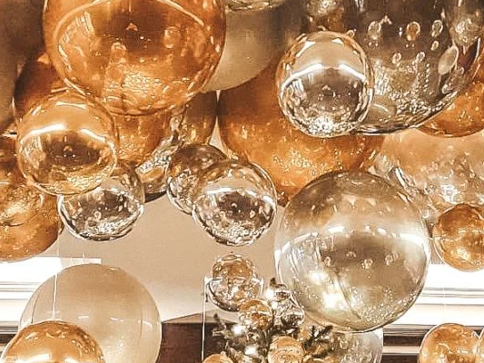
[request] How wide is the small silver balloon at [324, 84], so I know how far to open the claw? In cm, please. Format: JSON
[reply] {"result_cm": 21}
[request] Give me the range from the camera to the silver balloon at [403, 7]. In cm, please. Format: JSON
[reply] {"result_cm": 258}
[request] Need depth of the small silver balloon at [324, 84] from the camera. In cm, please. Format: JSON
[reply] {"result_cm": 232}
